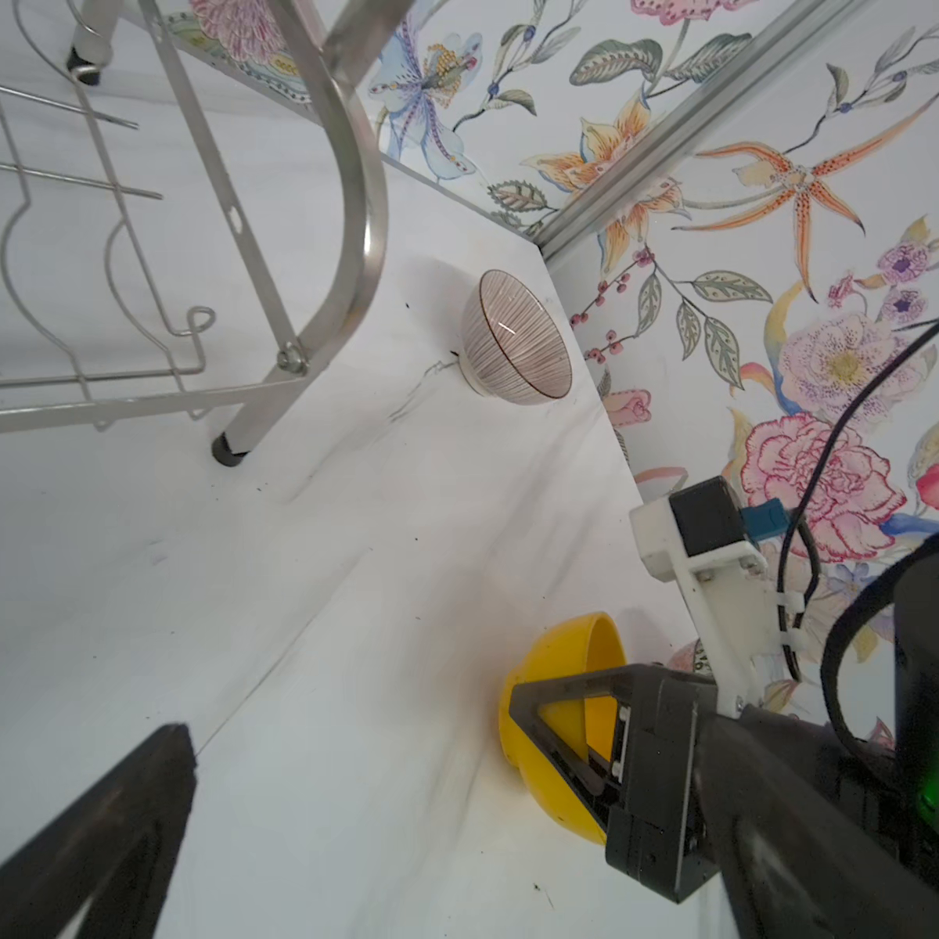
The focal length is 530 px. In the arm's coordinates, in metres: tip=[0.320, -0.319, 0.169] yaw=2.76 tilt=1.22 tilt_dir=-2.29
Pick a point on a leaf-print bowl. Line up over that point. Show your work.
Leaf-print bowl: at (521, 321)
Where the gripper would land: (143, 818)
Offset right in the image ≈ 0.199 m
Offset up in the image ≈ 0.364 m
Image right, in the arm's axes = (cos(yaw), sin(yaw)) = (cos(2.76), sin(2.76)) = (-0.928, 0.372)
Image up, in the arm's axes = (-sin(yaw), cos(yaw)) = (-0.372, -0.928)
Move = offset right × image right + offset up × image up = 0.199 × (-0.928, 0.372) + 0.364 × (-0.372, -0.928) = (-0.320, -0.264) m
Goal = tip + move = (0.320, -0.319) + (-0.320, -0.264) = (0.000, -0.583) m
Length of the move = √((-0.320)² + (-0.264)²) = 0.415 m
Lined up to begin with (within 0.02 m)? 0.415 ≥ 0.02, so no
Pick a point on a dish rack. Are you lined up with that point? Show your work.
Dish rack: at (328, 73)
Where the gripper would land: (143, 818)
Offset right in the image ≈ -0.050 m, ignoring height (the point only appears right of the landing spot because of the viewpoint)
Offset up in the image ≈ 0.198 m
Image right, in the arm's axes = (cos(yaw), sin(yaw)) = (cos(2.76), sin(2.76)) = (-0.928, 0.372)
Image up, in the arm's axes = (-sin(yaw), cos(yaw)) = (-0.372, -0.928)
Move = offset right × image right + offset up × image up = -0.050 × (-0.928, 0.372) + 0.198 × (-0.372, -0.928) = (-0.027, -0.202) m
Goal = tip + move = (0.320, -0.319) + (-0.027, -0.202) = (0.293, -0.521) m
Length of the move = √((-0.027)² + (-0.202)²) = 0.204 m
Lined up (within 0.02 m)? 0.204 ≥ 0.02, so no
